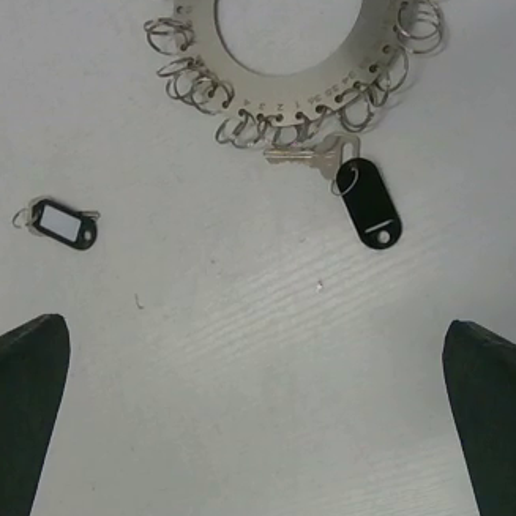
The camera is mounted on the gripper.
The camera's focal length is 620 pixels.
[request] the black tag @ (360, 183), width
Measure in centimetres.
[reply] Around 2.1 centimetres, I'd say.
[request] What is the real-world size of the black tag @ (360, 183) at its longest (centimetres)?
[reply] That's around 4.7 centimetres.
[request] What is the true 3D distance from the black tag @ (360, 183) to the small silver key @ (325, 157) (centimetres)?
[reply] It's about 2.5 centimetres.
